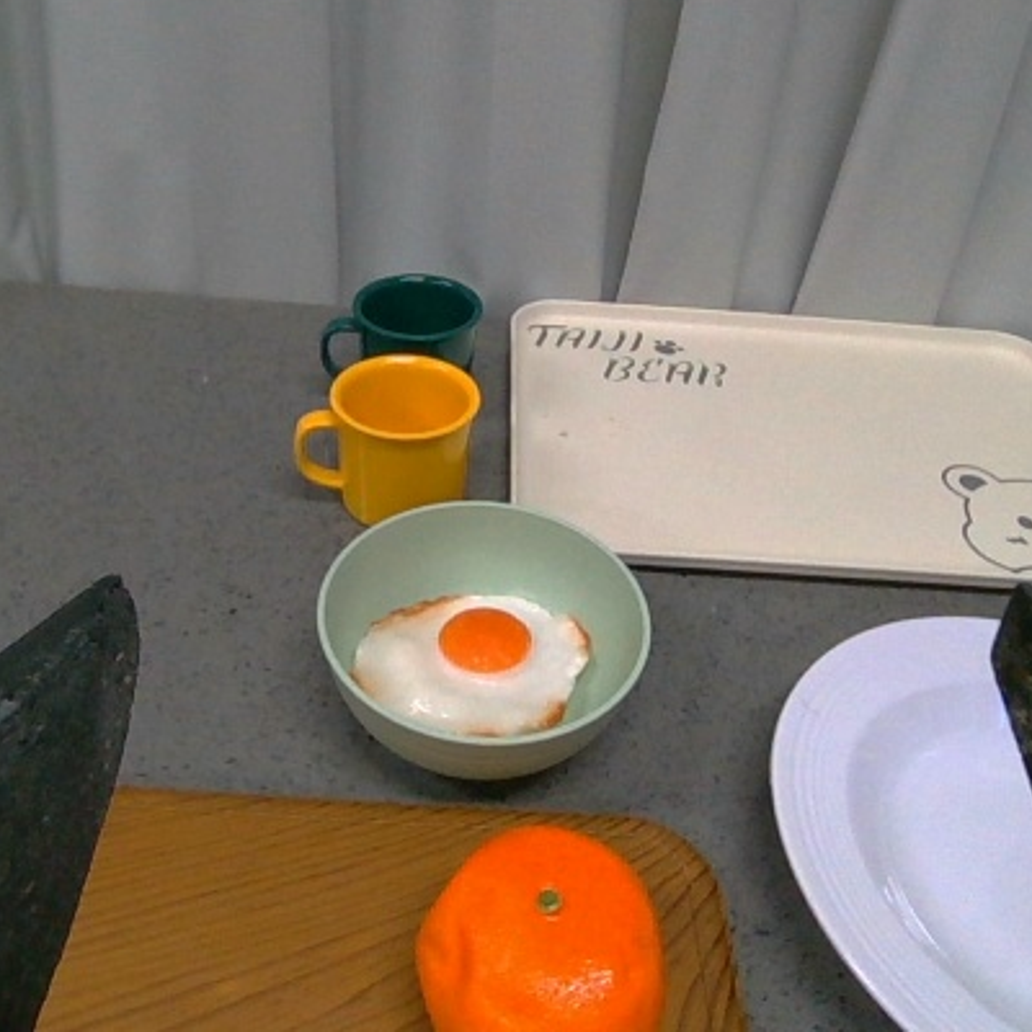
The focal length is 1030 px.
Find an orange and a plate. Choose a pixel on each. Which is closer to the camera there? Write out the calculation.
Orange: at (543, 930), depth ≈ 29.4 cm
Plate: at (914, 826), depth ≈ 40.1 cm
Comparison: 29.4 < 40.1
Closer to the camera: orange
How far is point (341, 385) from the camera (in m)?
0.533
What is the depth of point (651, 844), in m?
0.382
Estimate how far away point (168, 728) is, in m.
0.430
